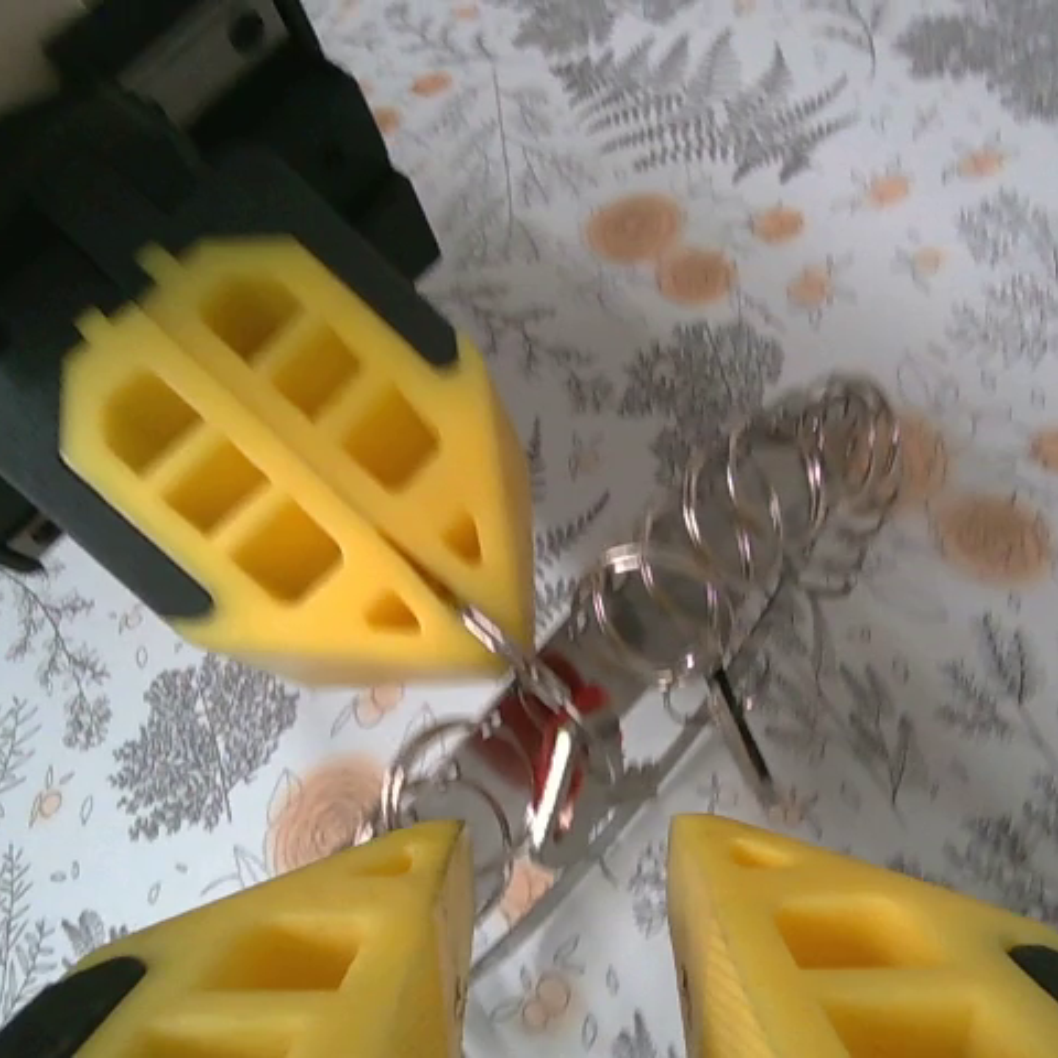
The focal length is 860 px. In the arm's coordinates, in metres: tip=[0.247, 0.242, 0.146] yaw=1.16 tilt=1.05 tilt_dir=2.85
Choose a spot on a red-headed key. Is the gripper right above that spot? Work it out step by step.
Red-headed key: pixel (552, 763)
Going straight down, the gripper lands at: (689, 993)
Offset right in the image ~ -0.005 m
Offset up in the image ~ 0.017 m
Image right, in the arm's axes = (cos(yaw), sin(yaw)) = (cos(1.16), sin(1.16)) = (0.399, 0.917)
Image up, in the arm's axes = (-sin(yaw), cos(yaw)) = (-0.917, 0.399)
Move = offset right * image right + offset up * image up = -0.005 * (0.399, 0.917) + 0.017 * (-0.917, 0.399) = (-0.018, 0.002) m
Target = tip + move = (0.247, 0.242) + (-0.018, 0.002) = (0.229, 0.244) m
Distance to move = sqrt((-0.018)**2 + 0.002**2) = 0.018 m
Lined up (within 0.02 m)? 0.018 < 0.02, so yes
